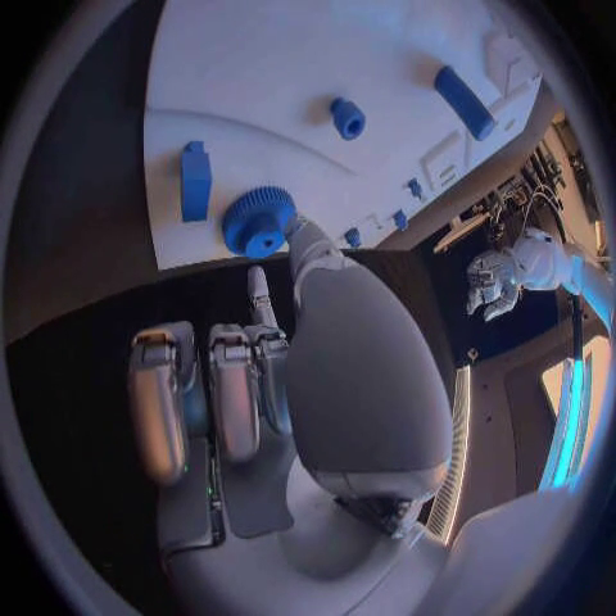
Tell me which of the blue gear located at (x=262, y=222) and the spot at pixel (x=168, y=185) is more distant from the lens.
the blue gear located at (x=262, y=222)
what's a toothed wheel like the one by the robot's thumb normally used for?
It meshes with other gears to transmit rotation and torque.
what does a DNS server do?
Translates domain names to IP addresses
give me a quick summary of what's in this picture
A grey robot hand is reaching up to a pale panel with several blue parts on it, with another robot hand visible off to the right.
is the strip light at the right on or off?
On, glowing blue
